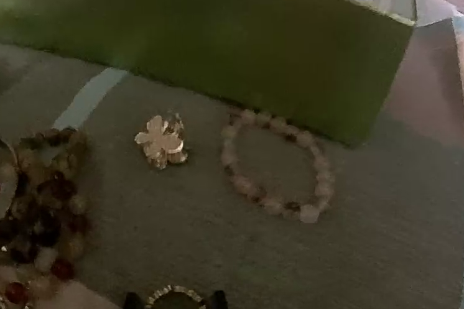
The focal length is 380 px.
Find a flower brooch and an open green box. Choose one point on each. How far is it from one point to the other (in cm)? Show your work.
Flower brooch: at (161, 141), depth ≈ 15.9 cm
Open green box: at (183, 32), depth ≈ 16.1 cm
Difference in the image plane ≈ 5.3 cm
Depth difference = 16.1 − 15.9 = 0.2 cm
Total distance = √(difference in the image plane² + depth difference²) = √(5.3² + 0.2²) = 5.3 cm
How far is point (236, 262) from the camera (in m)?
0.139
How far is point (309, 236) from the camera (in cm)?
14.5
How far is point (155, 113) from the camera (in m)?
0.181
